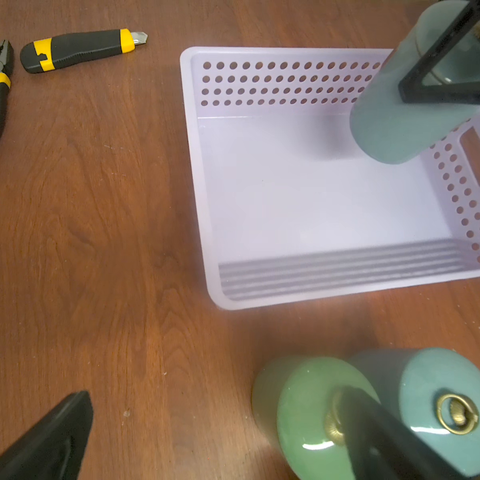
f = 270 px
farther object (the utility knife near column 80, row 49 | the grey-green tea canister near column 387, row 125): the utility knife
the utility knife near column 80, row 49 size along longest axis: 15.5cm
